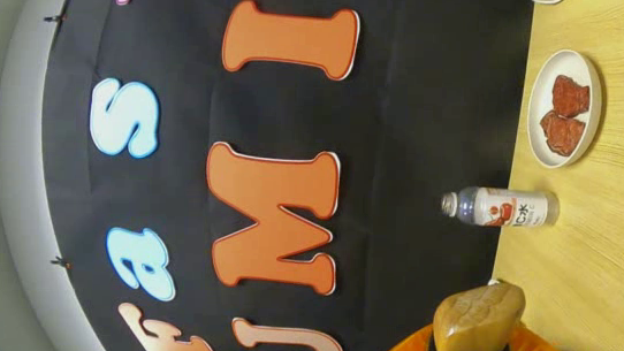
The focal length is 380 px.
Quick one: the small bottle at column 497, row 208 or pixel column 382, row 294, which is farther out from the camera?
That would be pixel column 382, row 294.
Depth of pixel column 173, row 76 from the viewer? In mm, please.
Close to 795 mm.
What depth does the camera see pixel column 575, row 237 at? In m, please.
It's about 0.450 m away.
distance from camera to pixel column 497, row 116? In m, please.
Somewhere near 0.704 m.
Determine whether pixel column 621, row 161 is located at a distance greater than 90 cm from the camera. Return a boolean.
false
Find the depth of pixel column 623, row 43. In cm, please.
Maybe 32.5 cm.
